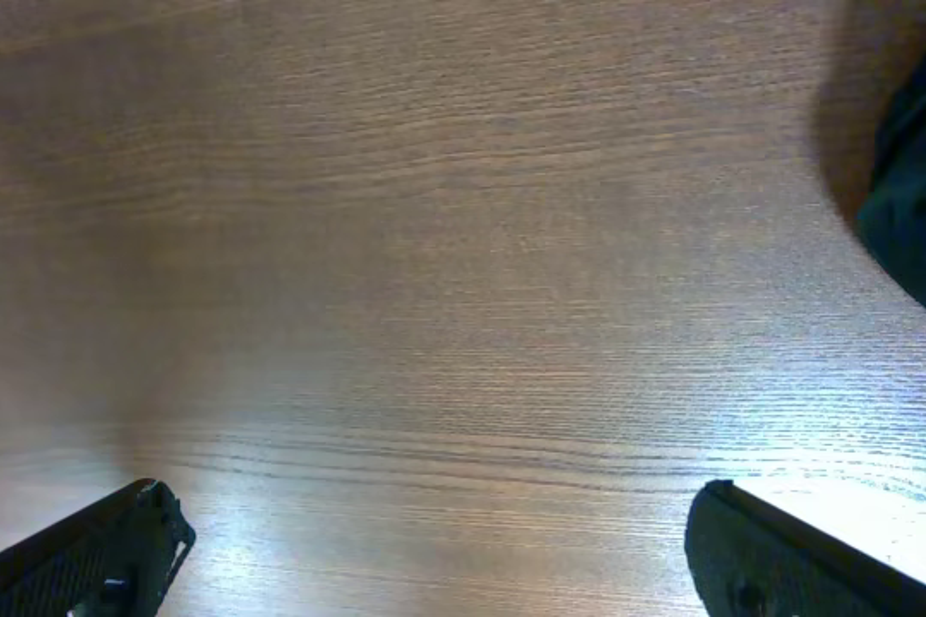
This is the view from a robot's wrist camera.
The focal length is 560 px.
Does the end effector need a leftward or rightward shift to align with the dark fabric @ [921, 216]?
right
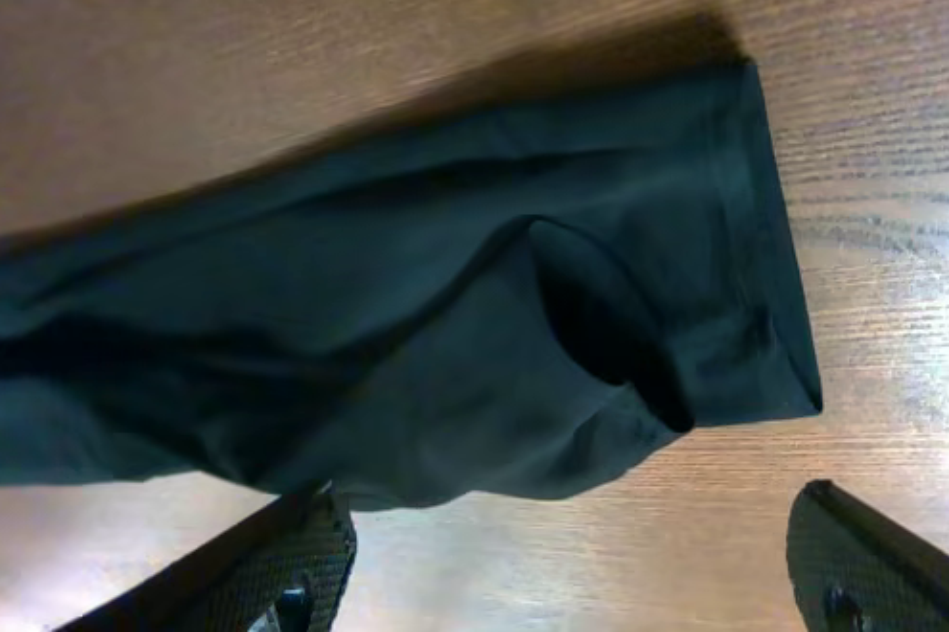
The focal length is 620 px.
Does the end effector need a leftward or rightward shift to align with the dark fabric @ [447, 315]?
left
